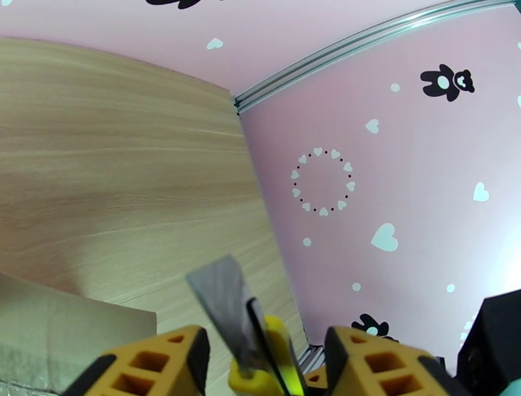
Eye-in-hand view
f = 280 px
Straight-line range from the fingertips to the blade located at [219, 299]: 1.9 inches.
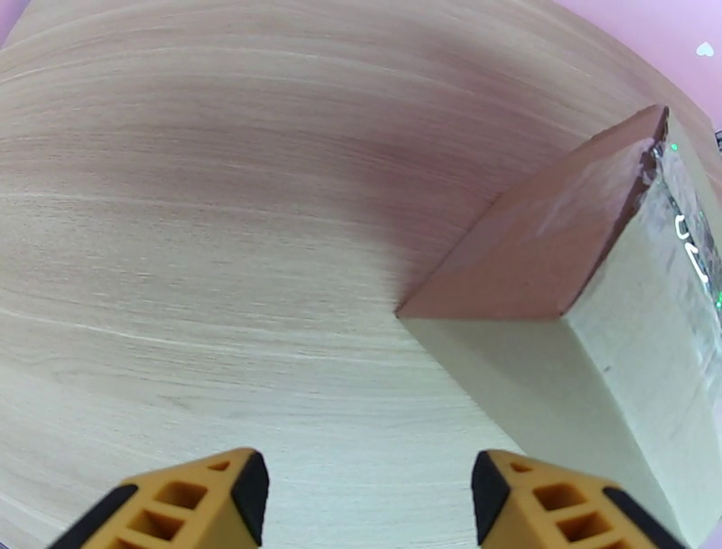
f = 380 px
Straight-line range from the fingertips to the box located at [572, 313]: 2.6 inches.
